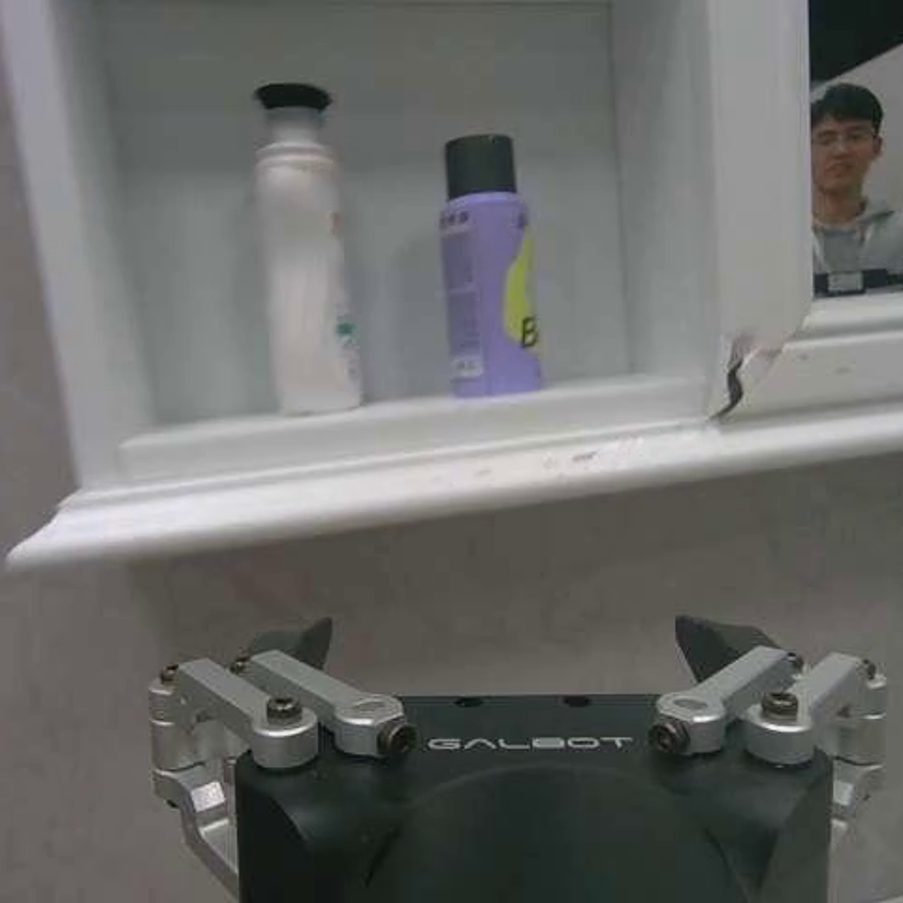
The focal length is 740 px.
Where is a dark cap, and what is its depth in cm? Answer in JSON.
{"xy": [480, 166], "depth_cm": 33.6}
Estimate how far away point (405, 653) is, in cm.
42.0
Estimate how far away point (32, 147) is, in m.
0.26
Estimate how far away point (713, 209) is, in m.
0.31
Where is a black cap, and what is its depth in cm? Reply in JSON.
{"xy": [294, 96], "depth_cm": 31.6}
